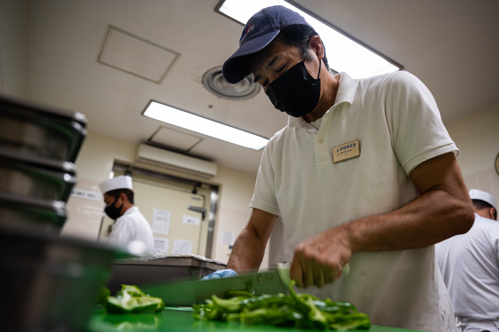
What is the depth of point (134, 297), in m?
0.78
